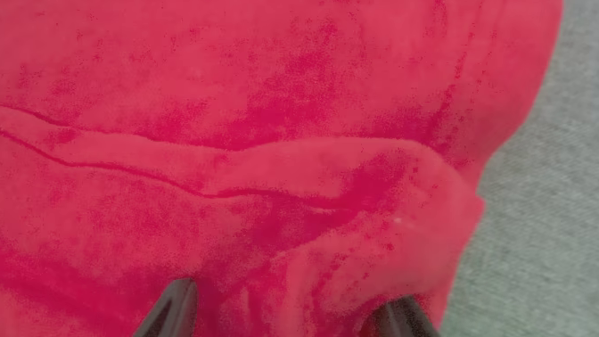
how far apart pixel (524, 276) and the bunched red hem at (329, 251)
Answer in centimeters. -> The distance is about 5.4 cm.
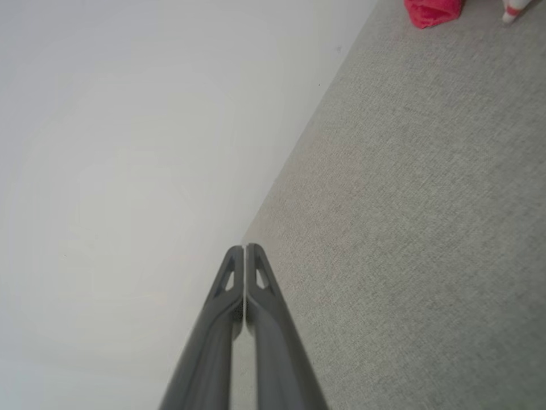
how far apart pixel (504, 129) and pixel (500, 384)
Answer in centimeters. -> The distance is about 12.1 cm.
